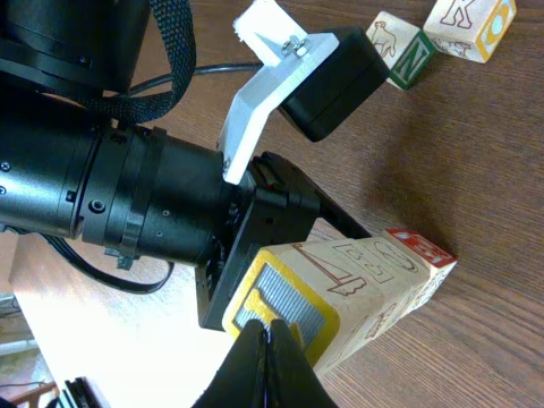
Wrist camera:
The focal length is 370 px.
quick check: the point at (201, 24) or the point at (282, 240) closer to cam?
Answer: In this photo, of the point at (201, 24) and the point at (282, 240), the one closer to the camera is the point at (282, 240).
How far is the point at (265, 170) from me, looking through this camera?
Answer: The camera is separated from the point at (265, 170) by 164 mm.
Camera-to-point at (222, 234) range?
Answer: From where the picture was taken, the point at (222, 234) is about 159 mm away.
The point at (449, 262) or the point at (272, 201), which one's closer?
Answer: Between the point at (272, 201) and the point at (449, 262), the one closer to the camera is the point at (272, 201).
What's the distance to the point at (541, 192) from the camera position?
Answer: The point at (541, 192) sits 189 mm from the camera.
